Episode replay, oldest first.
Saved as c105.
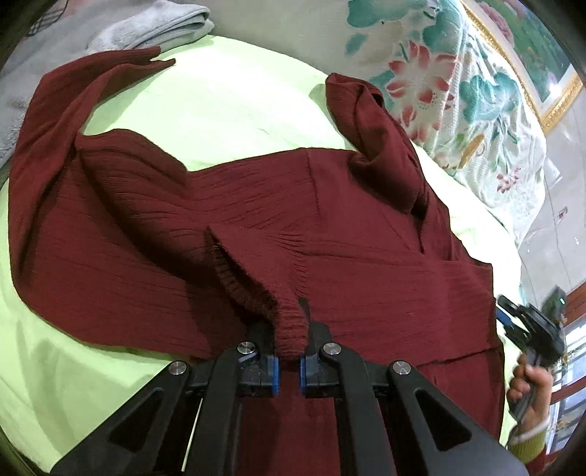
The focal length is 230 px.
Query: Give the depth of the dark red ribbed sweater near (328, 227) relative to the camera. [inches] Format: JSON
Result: {"estimate_in": 7.4}
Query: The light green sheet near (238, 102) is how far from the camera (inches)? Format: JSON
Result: {"estimate_in": 8.5}
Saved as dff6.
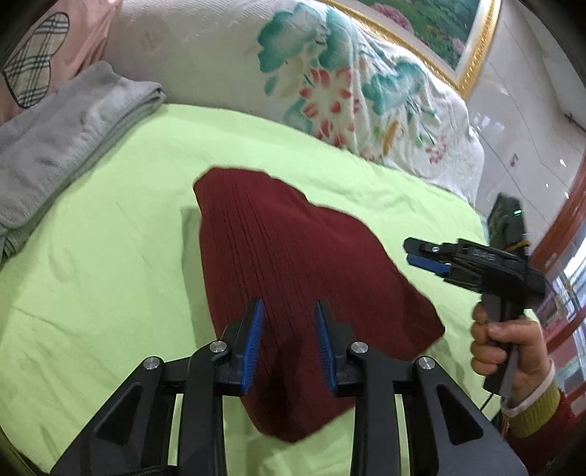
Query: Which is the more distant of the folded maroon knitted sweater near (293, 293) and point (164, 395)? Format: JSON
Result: {"estimate": "folded maroon knitted sweater near (293, 293)"}
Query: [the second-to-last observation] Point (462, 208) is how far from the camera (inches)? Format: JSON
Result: {"estimate_in": 15.5}
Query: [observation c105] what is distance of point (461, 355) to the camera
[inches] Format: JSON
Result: {"estimate_in": 7.9}
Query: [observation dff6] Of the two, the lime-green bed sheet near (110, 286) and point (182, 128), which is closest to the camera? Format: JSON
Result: {"estimate": "lime-green bed sheet near (110, 286)"}
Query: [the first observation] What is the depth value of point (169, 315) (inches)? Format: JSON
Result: {"estimate_in": 4.2}
